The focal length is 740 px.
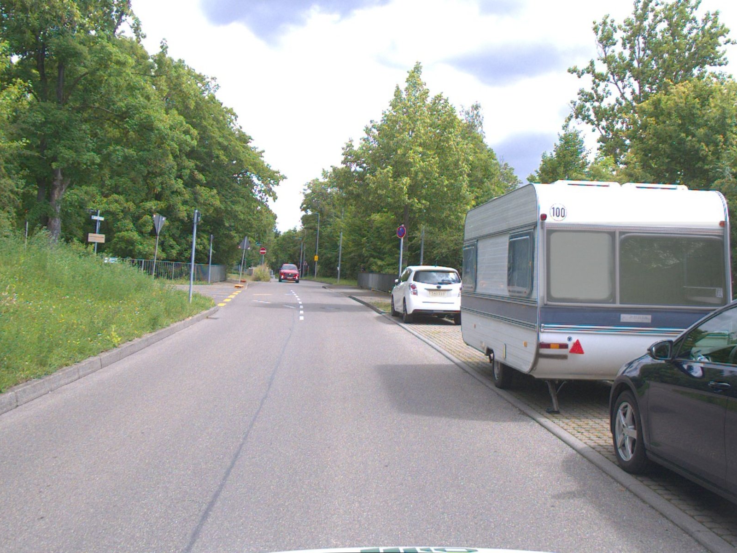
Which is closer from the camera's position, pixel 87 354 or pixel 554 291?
pixel 554 291

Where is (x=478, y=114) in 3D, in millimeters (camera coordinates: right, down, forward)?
(7694, -10725, 51635)

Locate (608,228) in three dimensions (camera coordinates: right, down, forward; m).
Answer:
(2.58, -0.49, 7.93)

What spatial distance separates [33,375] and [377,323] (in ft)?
43.8

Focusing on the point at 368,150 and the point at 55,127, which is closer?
the point at 55,127

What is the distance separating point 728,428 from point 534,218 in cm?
414

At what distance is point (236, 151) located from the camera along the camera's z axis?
47149 millimetres

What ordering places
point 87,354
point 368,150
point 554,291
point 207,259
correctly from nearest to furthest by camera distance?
point 554,291 < point 87,354 < point 368,150 < point 207,259

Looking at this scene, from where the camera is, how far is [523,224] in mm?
8566

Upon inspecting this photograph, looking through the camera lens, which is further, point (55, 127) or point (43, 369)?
point (55, 127)

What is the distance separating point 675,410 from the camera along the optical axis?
5.02 metres

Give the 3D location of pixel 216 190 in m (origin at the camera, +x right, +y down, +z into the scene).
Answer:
(-9.06, -4.88, 44.52)

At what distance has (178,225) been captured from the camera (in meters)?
44.9

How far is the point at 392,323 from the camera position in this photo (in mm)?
21554

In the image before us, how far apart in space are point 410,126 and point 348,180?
2991 millimetres

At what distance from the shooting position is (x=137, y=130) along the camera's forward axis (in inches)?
1010

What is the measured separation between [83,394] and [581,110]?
145ft

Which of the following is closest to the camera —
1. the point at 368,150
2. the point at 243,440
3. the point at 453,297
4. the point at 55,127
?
the point at 243,440

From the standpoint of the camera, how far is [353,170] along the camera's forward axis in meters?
28.3

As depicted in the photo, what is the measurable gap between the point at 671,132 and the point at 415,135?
43.8ft

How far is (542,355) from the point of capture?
790cm

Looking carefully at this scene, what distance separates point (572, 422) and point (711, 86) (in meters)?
9.35

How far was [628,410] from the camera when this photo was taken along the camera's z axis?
5.93 meters
